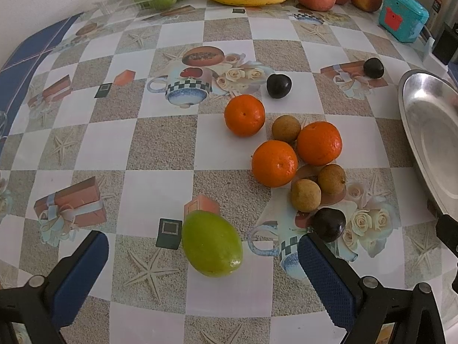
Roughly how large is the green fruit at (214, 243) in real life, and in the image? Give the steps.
Real span ≈ 4.2 cm
Edge pixels: (182, 243), (241, 243)
Span in the image = 241 - 182 = 59 px
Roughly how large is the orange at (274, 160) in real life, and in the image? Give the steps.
Real span ≈ 3.6 cm
Edge pixels: (274, 140), (274, 187)
Span in the image = 187 - 140 = 47 px
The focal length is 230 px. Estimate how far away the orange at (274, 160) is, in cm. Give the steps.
Depth = focal length · real span / span in the image = 230 · 3.6 / 47 = 17.6 cm
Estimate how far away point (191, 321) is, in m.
0.148
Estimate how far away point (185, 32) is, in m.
0.293
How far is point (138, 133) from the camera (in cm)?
22.9
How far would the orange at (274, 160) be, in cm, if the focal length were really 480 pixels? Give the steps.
Depth = focal length · real span / span in the image = 480 · 3.6 / 47 = 36.8 cm
